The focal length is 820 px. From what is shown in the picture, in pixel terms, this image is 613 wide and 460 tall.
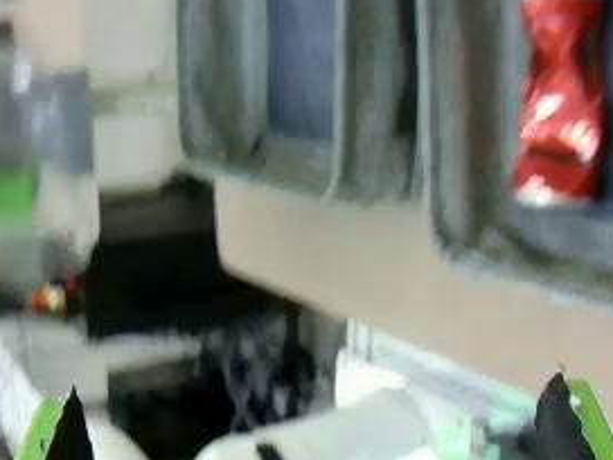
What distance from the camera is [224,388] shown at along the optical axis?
2.896 m

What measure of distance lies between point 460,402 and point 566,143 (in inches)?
17.41

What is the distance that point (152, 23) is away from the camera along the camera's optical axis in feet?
11.096

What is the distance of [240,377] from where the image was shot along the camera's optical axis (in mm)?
2849

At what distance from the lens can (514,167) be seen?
0.486m

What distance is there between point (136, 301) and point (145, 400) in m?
0.968

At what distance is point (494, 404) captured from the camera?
0.802 meters

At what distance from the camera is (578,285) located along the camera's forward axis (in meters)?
0.448

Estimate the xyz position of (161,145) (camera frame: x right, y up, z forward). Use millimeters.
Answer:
(-554, 322, 3124)

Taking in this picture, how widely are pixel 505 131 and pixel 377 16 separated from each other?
0.126 metres

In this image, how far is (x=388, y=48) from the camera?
58.8 cm

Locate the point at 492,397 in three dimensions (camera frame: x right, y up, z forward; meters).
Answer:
(0.187, -0.168, 0.805)

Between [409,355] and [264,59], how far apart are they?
14.28 inches

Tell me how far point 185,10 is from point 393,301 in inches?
13.72

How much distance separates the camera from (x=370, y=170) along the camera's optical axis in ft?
1.973

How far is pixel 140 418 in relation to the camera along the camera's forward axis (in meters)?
2.731

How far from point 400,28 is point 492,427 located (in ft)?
1.377

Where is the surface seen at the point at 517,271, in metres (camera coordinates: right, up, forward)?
(0.125, -0.025, 0.481)
